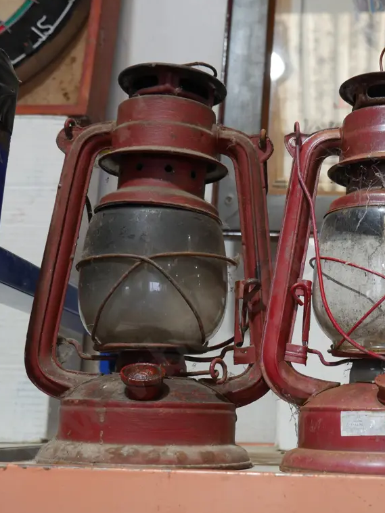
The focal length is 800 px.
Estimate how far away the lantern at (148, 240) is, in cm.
56.4
